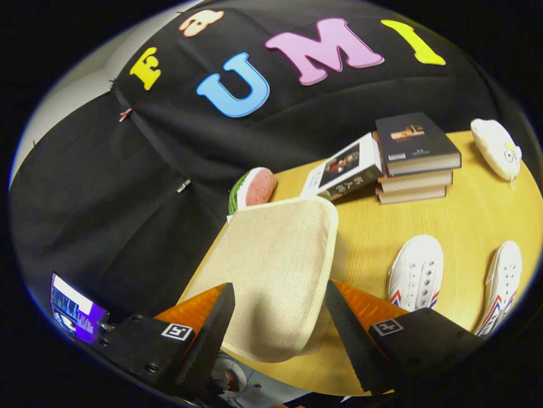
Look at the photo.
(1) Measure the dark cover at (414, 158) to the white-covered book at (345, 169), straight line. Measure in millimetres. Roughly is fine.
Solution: 183 millimeters.
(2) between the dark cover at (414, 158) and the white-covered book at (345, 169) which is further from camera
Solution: The white-covered book.
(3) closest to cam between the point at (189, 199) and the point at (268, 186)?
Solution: The point at (268, 186).
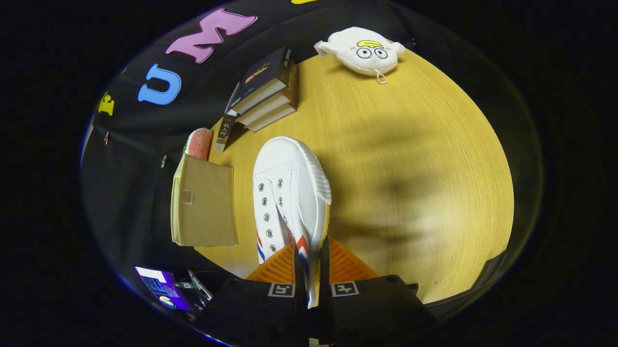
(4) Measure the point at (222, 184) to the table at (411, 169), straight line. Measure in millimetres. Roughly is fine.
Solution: 461 millimeters.
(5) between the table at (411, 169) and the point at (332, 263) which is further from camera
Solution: The table at (411, 169).
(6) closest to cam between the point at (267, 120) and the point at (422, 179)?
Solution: The point at (422, 179).
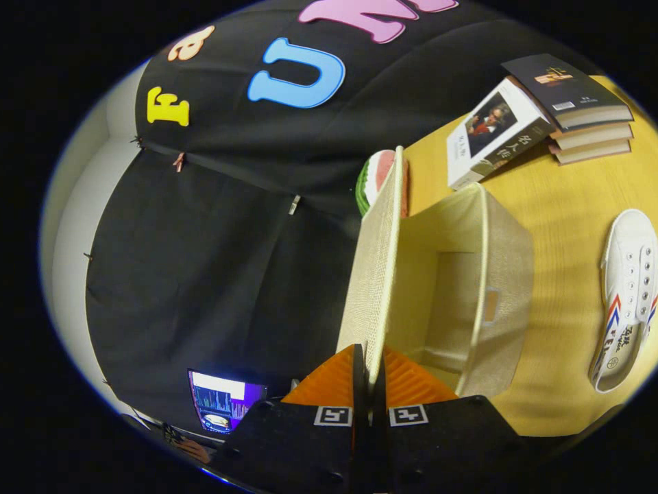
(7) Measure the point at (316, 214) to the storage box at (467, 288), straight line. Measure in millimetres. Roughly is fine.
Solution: 955 millimeters.
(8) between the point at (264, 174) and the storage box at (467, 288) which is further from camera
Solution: The point at (264, 174).
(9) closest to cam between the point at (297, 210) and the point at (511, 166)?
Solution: The point at (511, 166).
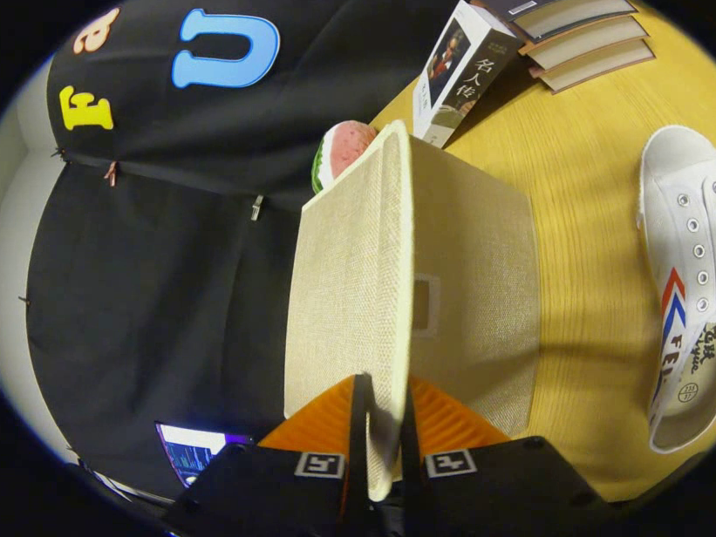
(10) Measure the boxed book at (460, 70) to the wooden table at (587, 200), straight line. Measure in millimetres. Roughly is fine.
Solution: 211 millimeters.
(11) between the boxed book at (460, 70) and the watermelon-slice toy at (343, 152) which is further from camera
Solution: The watermelon-slice toy.
